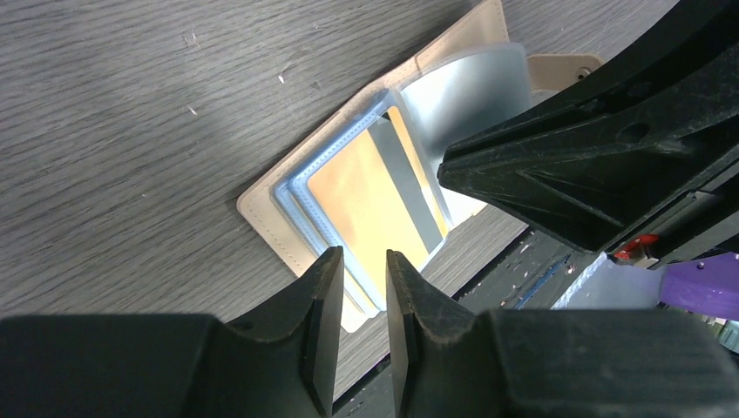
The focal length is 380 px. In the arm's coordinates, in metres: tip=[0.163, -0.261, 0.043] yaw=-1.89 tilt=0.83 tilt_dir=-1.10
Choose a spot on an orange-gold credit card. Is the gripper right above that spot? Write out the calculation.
Orange-gold credit card: at (366, 205)
Where the gripper would land: (333, 240)
Gap right in the image ≈ 0.018 m
Gap up in the image ≈ 0.013 m
Image right, in the arm's axes = (cos(yaw), sin(yaw)) = (cos(-1.89), sin(-1.89)) = (-0.314, -0.949)
Image up, in the arm's axes = (-sin(yaw), cos(yaw)) = (0.949, -0.314)
Move = gap right * image right + gap up * image up = 0.018 * (-0.314, -0.949) + 0.013 * (0.949, -0.314) = (0.007, -0.021) m
Target = tip + move = (0.163, -0.261) + (0.007, -0.021) = (0.170, -0.282) m
Length of the move = sqrt(0.007^2 + (-0.021)^2) = 0.022 m
Lined up (within 0.02 m)? 0.022 >= 0.02, so no
